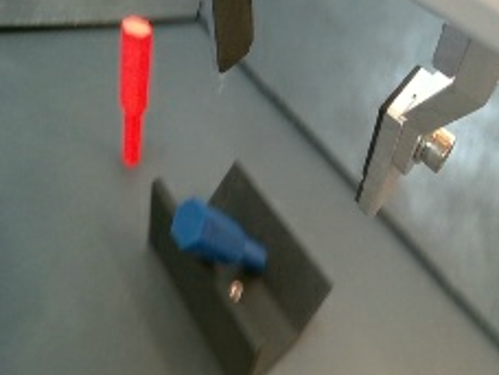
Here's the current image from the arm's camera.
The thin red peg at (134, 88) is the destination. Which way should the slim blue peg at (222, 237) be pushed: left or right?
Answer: Left
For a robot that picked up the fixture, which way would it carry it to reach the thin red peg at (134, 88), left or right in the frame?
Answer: Left
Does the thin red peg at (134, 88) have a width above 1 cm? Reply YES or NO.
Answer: YES
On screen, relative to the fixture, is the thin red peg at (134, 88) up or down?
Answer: Up
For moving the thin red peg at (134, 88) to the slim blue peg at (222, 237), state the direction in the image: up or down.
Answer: Down
